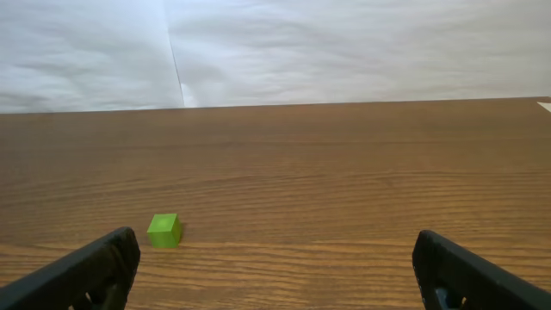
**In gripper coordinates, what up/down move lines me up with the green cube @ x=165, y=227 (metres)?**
down 0.140 m

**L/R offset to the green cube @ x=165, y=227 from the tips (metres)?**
left 0.123 m

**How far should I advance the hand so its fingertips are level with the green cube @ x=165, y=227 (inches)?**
6.3 in

